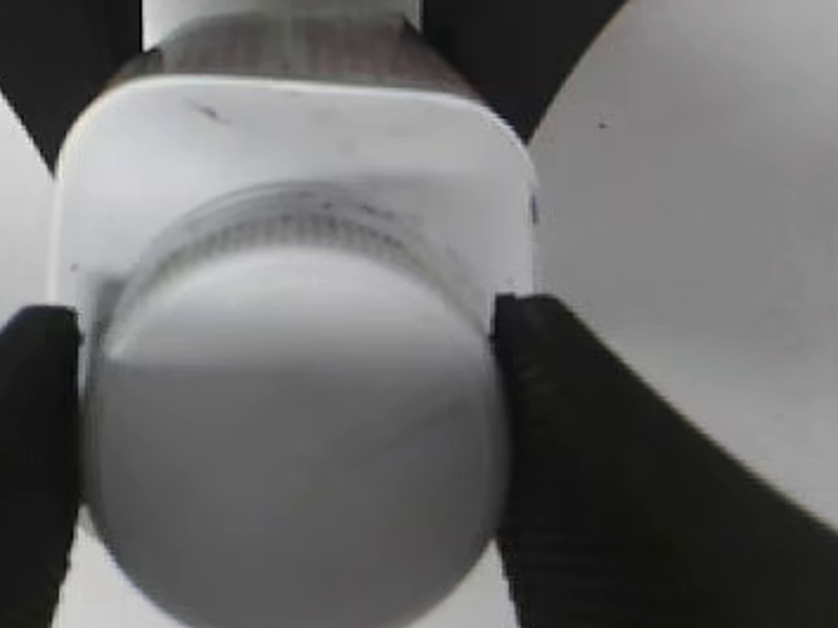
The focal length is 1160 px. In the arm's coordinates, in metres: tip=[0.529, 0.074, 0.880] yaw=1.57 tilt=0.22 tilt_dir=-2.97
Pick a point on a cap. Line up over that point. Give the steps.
Cap: pixel (292, 427)
Where the gripper would land: (285, 388)
Error right in the image ≈ 0.001 m
Error up in the image ≈ 0.004 m
Image right, in the arm's axes = (cos(yaw), sin(yaw)) = (cos(1.57), sin(1.57)) = (0.001, 1.000)
Image up, in the arm's axes = (-sin(yaw), cos(yaw)) = (-1.000, 0.001)
Move = error right × image right + error up × image up = 0.001 × (0.001, 1.000) + 0.004 × (-1.000, 0.001) = (-0.004, 0.001) m
Goal = tip + move = (0.529, 0.074) + (-0.004, 0.001) = (0.525, 0.075) m
Distance to move = √((-0.004)² + 0.001²) = 0.004 m
Lined up already (within 0.02 m)? 0.004 < 0.02, so yes
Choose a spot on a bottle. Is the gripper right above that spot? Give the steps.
Bottle: pixel (292, 148)
Where the gripper would land: (285, 388)
Error right in the image ≈ 0.000 m
Error up in the image ≈ 0.023 m
Image right, in the arm's axes = (cos(yaw), sin(yaw)) = (cos(1.57), sin(1.57)) = (0.001, 1.000)
Image up, in the arm's axes = (-sin(yaw), cos(yaw)) = (-1.000, 0.001)
Move = error right × image right + error up × image up = 0.000 × (0.001, 1.000) + 0.023 × (-1.000, 0.001) = (-0.023, 0.000) m
Goal = tip + move = (0.529, 0.074) + (-0.023, 0.000) = (0.506, 0.074) m
Distance to move = √((-0.023)² + 0.000²) = 0.023 m
Lined up (within 0.02 m)? 0.023 ≥ 0.02, so no
